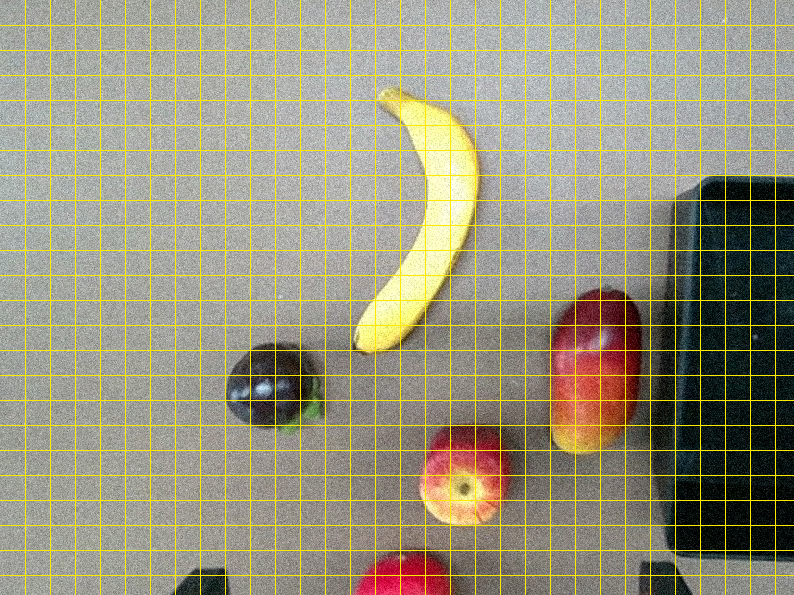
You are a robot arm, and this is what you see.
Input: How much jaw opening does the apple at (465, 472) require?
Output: 2.5in.
